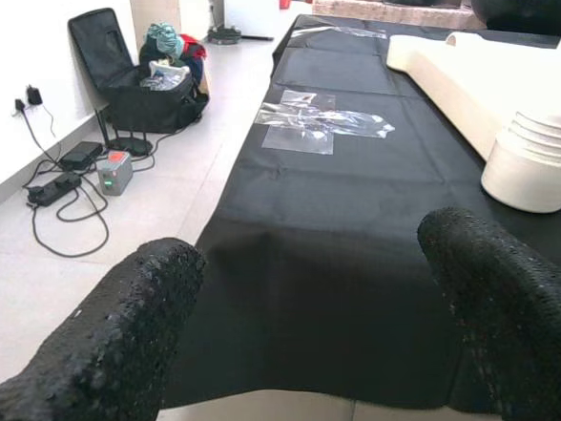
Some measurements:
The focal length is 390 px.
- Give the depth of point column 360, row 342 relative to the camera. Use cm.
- I'd say 26.9 cm.
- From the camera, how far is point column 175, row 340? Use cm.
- Somewhere near 8.4 cm.
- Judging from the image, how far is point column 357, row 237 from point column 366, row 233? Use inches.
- Looks like 0.3 in.
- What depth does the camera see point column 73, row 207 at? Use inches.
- Estimated at 52.1 in.
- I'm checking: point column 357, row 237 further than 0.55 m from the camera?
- nope
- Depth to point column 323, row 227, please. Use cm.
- Depth: 26.1 cm.
